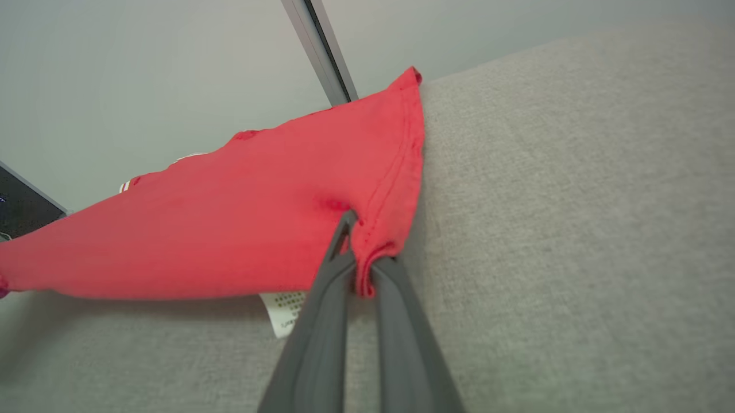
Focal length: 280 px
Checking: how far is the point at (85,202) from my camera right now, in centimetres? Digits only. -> 83.8
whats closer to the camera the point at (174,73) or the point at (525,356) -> point at (525,356)
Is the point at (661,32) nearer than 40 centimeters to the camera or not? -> Yep.
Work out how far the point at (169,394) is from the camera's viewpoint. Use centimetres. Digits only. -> 13.3
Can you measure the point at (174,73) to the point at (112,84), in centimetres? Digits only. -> 15.4
